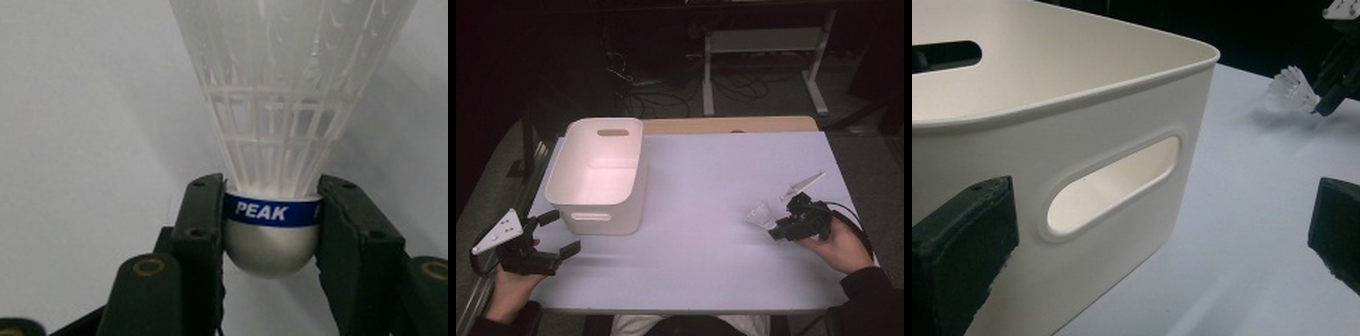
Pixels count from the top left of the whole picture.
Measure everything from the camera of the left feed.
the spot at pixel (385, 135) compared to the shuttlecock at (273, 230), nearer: The shuttlecock at (273, 230).
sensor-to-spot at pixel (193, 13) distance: 6.6 centimetres.
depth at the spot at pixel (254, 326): 12.8 centimetres.
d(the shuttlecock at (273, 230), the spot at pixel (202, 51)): 3.6 centimetres.
